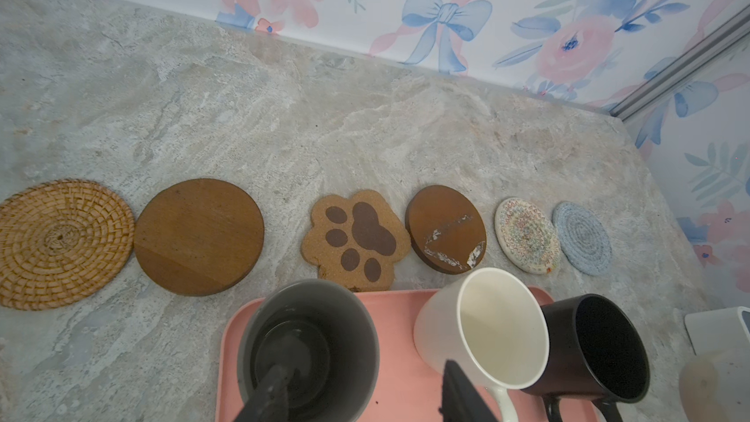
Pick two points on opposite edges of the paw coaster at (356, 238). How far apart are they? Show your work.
True span ≈ 10.9 cm
Edge pixels: (311, 220), (404, 256)
Span in the image = √((404 - 311)² + (256 - 220)²) = 100 px
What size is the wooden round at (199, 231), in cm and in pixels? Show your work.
True span ≈ 10.5 cm
Edge pixels: (192, 295), (206, 178)
Span in the image = √((206 - 192)² + (295 - 178)²) = 118 px
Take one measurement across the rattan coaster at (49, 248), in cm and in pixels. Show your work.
True span ≈ 10.3 cm
Edge pixels: (25, 190), (76, 300)
Span in the image = √((76 - 25)² + (300 - 190)²) = 121 px
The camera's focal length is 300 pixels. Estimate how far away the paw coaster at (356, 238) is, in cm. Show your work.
Depth = focal length × true span / span in the image = 300 × 10.9 / 100 = 32.7 cm
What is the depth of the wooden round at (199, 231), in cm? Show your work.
Depth = focal length × true span / span in the image = 300 × 10.5 / 118 = 26.7 cm
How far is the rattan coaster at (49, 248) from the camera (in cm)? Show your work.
Depth = focal length × true span / span in the image = 300 × 10.3 / 121 = 25.5 cm
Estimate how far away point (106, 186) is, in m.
0.277
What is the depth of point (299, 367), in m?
0.258
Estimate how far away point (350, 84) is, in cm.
42.7
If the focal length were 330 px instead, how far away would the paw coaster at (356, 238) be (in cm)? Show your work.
Depth = focal length × true span / span in the image = 330 × 10.9 / 100 = 36.0 cm
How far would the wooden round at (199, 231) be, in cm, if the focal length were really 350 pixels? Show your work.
Depth = focal length × true span / span in the image = 350 × 10.5 / 118 = 31.1 cm
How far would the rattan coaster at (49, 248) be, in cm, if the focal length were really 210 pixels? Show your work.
Depth = focal length × true span / span in the image = 210 × 10.3 / 121 = 17.9 cm
